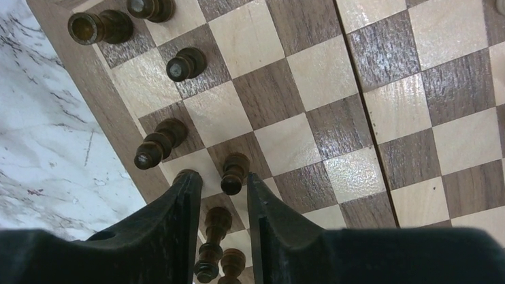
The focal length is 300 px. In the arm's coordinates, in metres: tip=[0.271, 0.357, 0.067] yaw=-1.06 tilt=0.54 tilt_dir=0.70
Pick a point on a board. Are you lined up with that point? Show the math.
Board: at (350, 88)
Spot straight below the gripper: (224, 174)
Error right in the image ≈ 0.062 m
Error up in the image ≈ 0.042 m
Image right, in the arm's axes = (cos(yaw), sin(yaw)) = (cos(-1.06), sin(-1.06)) = (0.489, -0.872)
Image up, in the arm's axes = (-sin(yaw), cos(yaw)) = (0.872, 0.489)
Move = error right · image right + error up · image up = 0.062 · (0.489, -0.872) + 0.042 · (0.872, 0.489) = (0.067, -0.034) m
Target = tip + move = (0.271, 0.357) + (0.067, -0.034) = (0.338, 0.323) m
Distance to move = √(0.067² + (-0.034)²) = 0.075 m
Lined up (within 0.02 m)? 0.075 ≥ 0.02, so no
